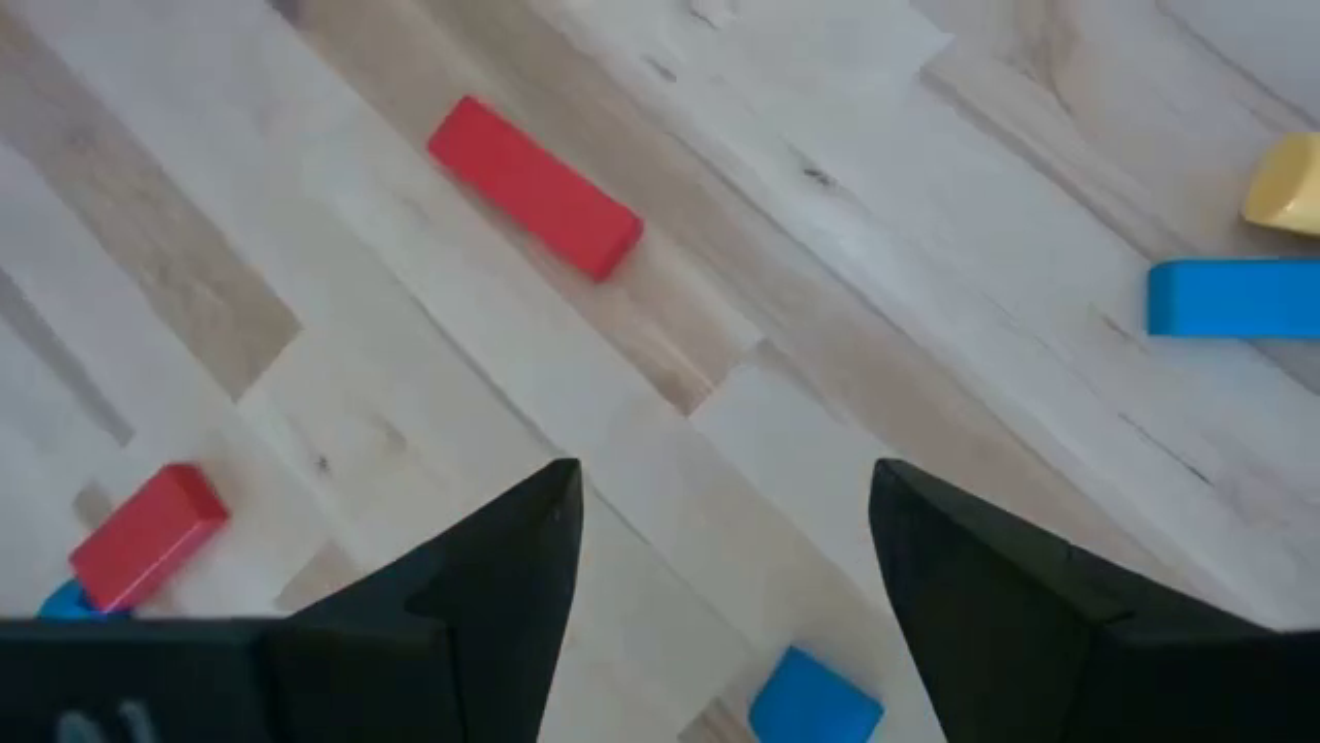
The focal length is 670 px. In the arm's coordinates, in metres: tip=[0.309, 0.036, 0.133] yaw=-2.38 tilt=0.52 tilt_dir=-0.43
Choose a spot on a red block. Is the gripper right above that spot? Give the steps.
Red block: at (584, 225)
Spot straight below the gripper: (776, 470)
Error right in the image: about -0.071 m
Error up in the image: about 0.094 m
Image right, in the arm's axes = (cos(yaw), sin(yaw)) = (cos(-2.38), sin(-2.38)) = (-0.724, -0.690)
Image up, in the arm's axes = (-sin(yaw), cos(yaw)) = (0.690, -0.724)
Move = error right * image right + error up * image up = -0.071 * (-0.724, -0.690) + 0.094 * (0.690, -0.724) = (0.116, -0.019) m
New position = tip + move = (0.309, 0.036) + (0.116, -0.019) = (0.425, 0.017) m
Distance to move = sqrt(0.116^2 + (-0.019)^2) = 0.118 m
Lined up (within 0.02 m)? 0.118 >= 0.02, so no
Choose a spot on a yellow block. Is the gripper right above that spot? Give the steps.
Yellow block: at (1281, 205)
Spot straight below the gripper: (776, 470)
Error right in the image: about 0.163 m
Error up in the image: about 0.085 m
Image right, in the arm's axes = (cos(yaw), sin(yaw)) = (cos(-2.38), sin(-2.38)) = (-0.724, -0.690)
Image up, in the arm's axes = (-sin(yaw), cos(yaw)) = (0.690, -0.724)
Move = error right * image right + error up * image up = 0.163 * (-0.724, -0.690) + 0.085 * (0.690, -0.724) = (-0.059, -0.174) m
New position = tip + move = (0.309, 0.036) + (-0.059, -0.174) = (0.250, -0.138) m
Distance to move = sqrt((-0.059)^2 + (-0.174)^2) = 0.184 m
Lined up (within 0.02 m)? 0.184 >= 0.02, so no
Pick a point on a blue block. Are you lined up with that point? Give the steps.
Blue block: at (1248, 298)
Spot straight below the gripper: (776, 470)
Error right in the image: about 0.154 m
Error up in the image: about 0.057 m
Image right, in the arm's axes = (cos(yaw), sin(yaw)) = (cos(-2.38), sin(-2.38)) = (-0.724, -0.690)
Image up, in the arm's axes = (-sin(yaw), cos(yaw)) = (0.690, -0.724)
Move = error right * image right + error up * image up = 0.154 * (-0.724, -0.690) + 0.057 * (0.690, -0.724) = (-0.072, -0.148) m
New position = tip + move = (0.309, 0.036) + (-0.072, -0.148) = (0.237, -0.112) m
Distance to move = sqrt((-0.072)^2 + (-0.148)^2) = 0.165 m
Lined up (within 0.02 m)? 0.165 >= 0.02, so no
